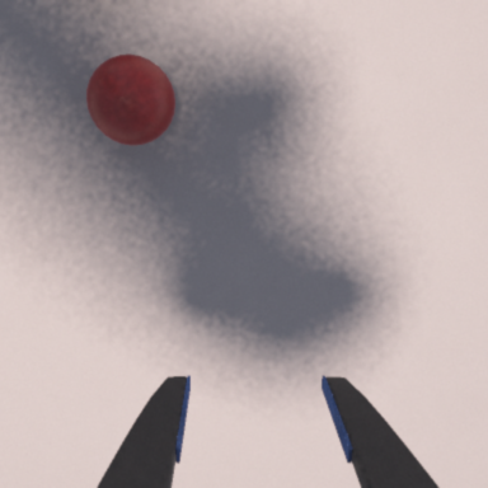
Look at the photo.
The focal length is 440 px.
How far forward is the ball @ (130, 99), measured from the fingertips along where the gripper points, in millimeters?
approximately 60 mm
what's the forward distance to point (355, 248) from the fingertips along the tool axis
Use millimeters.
approximately 101 mm
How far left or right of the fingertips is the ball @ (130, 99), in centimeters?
5.0 cm to the left
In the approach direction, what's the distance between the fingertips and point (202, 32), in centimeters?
approximately 10.0 cm
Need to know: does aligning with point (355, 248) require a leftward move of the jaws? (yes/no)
no
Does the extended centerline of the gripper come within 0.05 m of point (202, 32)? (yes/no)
no
